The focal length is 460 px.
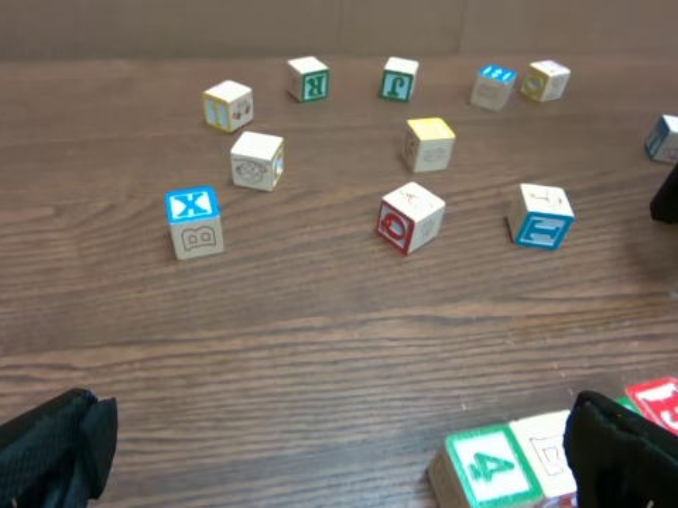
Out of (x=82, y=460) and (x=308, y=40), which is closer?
(x=82, y=460)

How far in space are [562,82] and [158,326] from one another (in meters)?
0.450

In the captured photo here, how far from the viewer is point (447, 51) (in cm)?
56.1

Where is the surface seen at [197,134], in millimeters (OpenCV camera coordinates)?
(-122, -102, 389)

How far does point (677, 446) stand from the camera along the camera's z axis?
7.0cm

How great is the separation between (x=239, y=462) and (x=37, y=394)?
104 millimetres

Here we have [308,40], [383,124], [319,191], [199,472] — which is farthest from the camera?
[308,40]

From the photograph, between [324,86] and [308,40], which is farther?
[308,40]

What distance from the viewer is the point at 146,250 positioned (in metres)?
0.285

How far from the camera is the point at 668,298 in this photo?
286 mm

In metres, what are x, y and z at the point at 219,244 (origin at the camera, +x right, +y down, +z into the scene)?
(-0.075, -0.006, 0.284)

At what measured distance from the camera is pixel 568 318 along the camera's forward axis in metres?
0.269

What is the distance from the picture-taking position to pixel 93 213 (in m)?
0.308

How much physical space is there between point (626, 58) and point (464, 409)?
0.574m

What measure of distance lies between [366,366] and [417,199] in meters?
0.114

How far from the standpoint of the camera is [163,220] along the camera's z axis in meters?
0.307

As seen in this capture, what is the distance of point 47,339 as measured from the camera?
0.767 ft

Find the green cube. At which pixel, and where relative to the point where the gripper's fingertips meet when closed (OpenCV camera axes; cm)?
[489,463], offset (6.1, 4.5, 7.9)

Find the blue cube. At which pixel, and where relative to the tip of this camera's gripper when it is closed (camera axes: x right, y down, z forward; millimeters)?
(194, 223), offset (-80, -52, 170)
